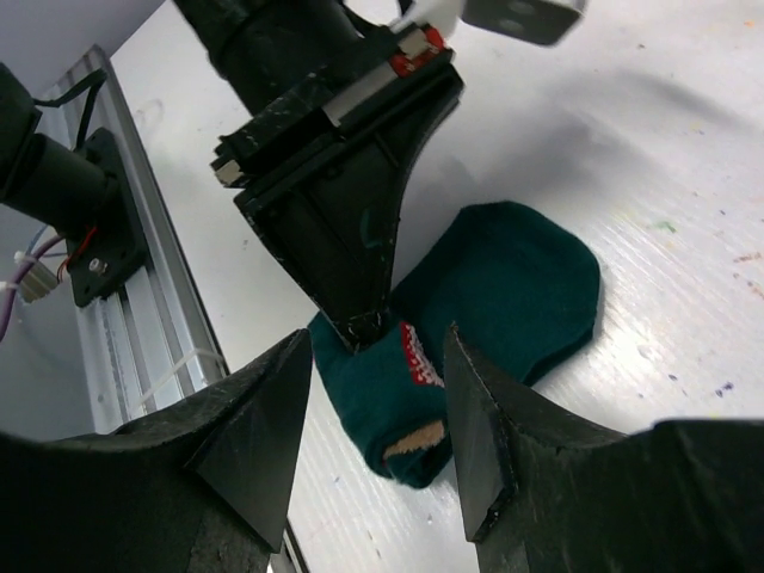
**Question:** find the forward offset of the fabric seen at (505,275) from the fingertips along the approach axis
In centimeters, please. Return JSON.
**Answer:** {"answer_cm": 6.0}

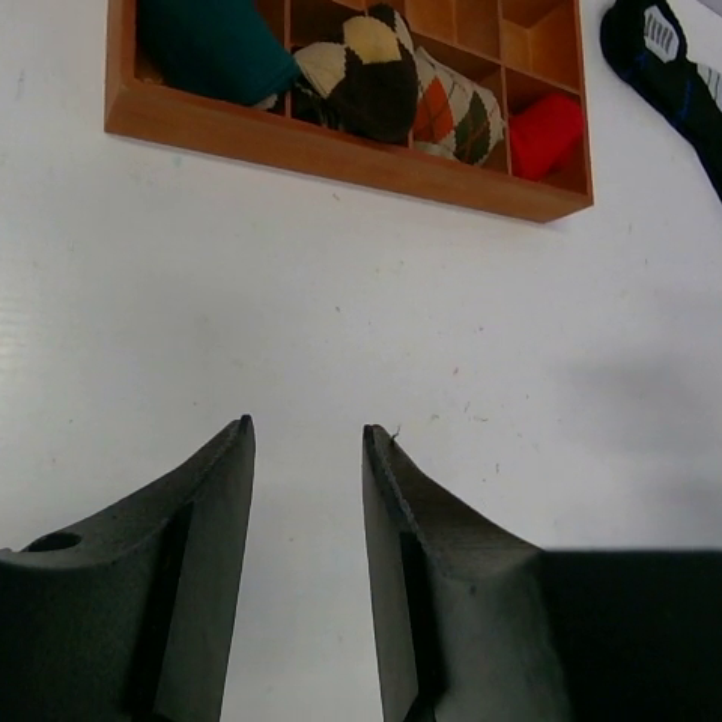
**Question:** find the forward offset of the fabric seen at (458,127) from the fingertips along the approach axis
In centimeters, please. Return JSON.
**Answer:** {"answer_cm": 28.4}

